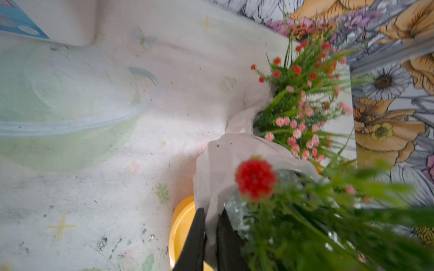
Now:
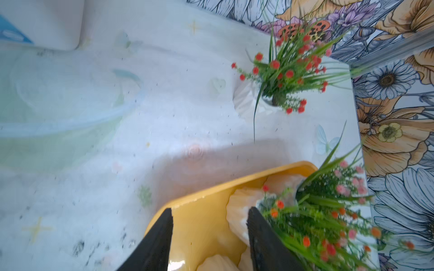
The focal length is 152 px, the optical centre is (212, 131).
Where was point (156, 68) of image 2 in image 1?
[170, 66]
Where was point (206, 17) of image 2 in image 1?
[218, 13]
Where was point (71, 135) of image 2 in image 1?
[89, 134]
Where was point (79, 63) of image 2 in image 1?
[93, 59]
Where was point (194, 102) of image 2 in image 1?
[207, 101]
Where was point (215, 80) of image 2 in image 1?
[227, 79]
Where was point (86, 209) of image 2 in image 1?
[108, 206]
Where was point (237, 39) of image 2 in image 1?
[248, 37]
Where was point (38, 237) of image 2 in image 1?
[64, 234]
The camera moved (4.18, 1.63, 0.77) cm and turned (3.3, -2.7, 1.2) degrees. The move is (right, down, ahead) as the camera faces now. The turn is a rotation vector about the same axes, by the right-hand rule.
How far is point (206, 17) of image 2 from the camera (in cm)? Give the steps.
In image 1: (218, 13)
Lens distortion: small, but non-square pixels can throw off triangulation
Estimated depth ~ 36.6 cm
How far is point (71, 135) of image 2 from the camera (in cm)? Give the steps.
In image 1: (89, 134)
Lens distortion: small
Corrected for the turn = (89, 134) rotated by (-3.3, 2.7, -1.2) degrees = (100, 145)
Shift in x = 100 - 71 = 29 px
Pixels from centre = 100 - 212 = -112 px
Depth = (focal length * move right - pixels from centre * move ahead) / shift = (152 * 4.18 - (-112) * 0.77) / 29 = (635.36 - (-86.24)) / 29 = 721.6 / 29 = 24.9 cm
